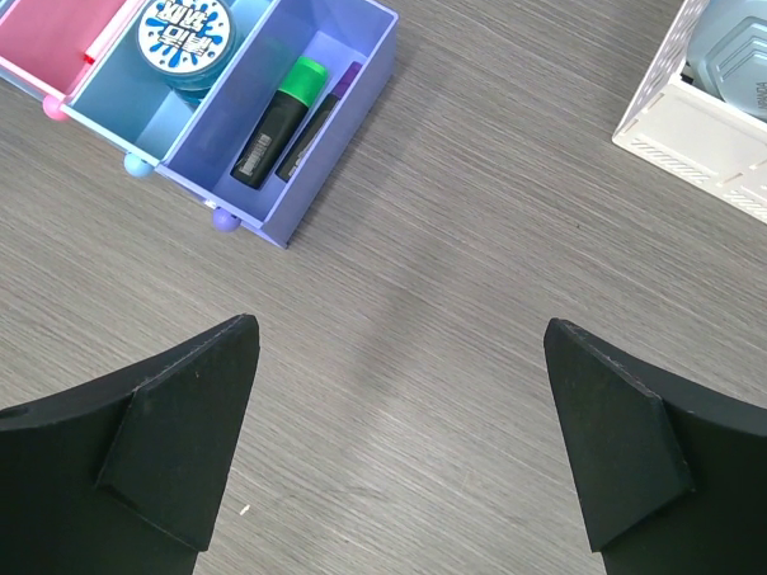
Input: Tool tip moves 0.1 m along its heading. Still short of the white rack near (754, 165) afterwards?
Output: Yes.
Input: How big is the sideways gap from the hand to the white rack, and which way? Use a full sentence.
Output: To line the gripper up with the white rack, it needs to move 0.230 m right.
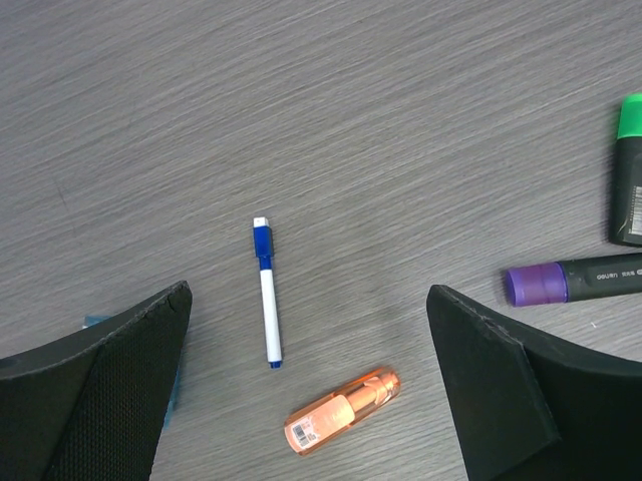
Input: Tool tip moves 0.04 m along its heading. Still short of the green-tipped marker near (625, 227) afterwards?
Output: Yes.
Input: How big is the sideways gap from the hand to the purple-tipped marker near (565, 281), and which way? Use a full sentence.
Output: To line the gripper up with the purple-tipped marker near (565, 281), it needs to move 0.160 m right.
